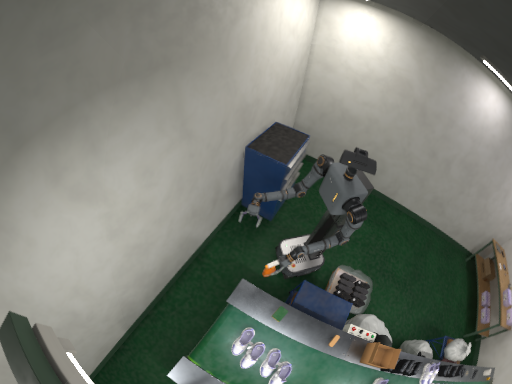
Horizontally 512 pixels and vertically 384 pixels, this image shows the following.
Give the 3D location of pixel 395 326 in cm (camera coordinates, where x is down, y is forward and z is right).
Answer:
(169.6, 156.7, 175.9)

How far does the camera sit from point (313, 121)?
2.820 metres

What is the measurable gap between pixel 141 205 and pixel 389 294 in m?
2.870

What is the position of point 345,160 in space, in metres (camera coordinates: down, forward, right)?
(-0.163, 0.922, 0.464)

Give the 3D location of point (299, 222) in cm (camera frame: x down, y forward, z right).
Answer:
(40.6, 251.4, 57.9)

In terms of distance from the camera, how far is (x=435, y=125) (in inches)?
66.72

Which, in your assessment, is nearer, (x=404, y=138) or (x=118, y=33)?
(x=118, y=33)

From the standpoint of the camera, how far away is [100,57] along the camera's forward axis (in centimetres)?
42.7

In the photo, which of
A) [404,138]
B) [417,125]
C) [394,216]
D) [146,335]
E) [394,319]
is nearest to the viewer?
[146,335]

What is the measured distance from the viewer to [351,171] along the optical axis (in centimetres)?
100.1

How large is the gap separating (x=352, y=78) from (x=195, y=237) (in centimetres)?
274.6

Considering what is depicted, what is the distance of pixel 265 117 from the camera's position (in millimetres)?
1991

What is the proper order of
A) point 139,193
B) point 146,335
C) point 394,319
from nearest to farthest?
point 139,193 < point 146,335 < point 394,319

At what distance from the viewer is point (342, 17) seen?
60.50 inches

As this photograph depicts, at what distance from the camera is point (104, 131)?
61.9cm

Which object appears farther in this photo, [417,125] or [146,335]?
[417,125]

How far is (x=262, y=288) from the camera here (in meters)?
1.918

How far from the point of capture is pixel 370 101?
2.111 m

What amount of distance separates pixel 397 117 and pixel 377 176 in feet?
3.488

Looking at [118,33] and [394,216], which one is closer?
[118,33]

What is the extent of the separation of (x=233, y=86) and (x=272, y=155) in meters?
0.787

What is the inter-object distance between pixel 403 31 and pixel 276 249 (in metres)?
3.107

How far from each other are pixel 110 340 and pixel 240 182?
227.2cm
